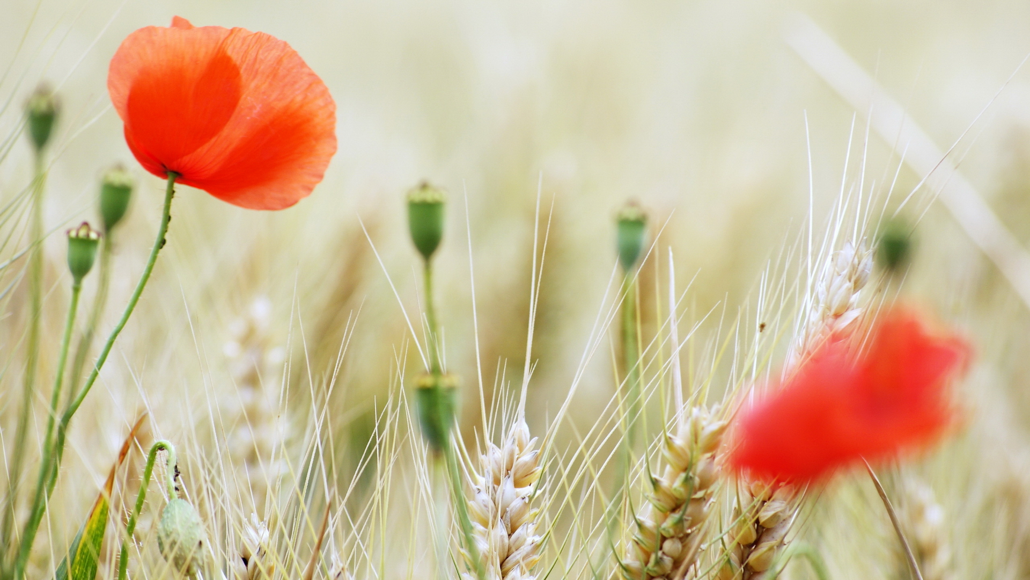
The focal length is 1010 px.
The estimated depth of the green seed pod at pixel (437, 408) from the camera is 24.5 cm.
The breadth of the green seed pod at pixel (437, 408) is about 0.9 cm.
Based on the photo, the length of the green seed pod at pixel (437, 408) is estimated at 1.9 cm.
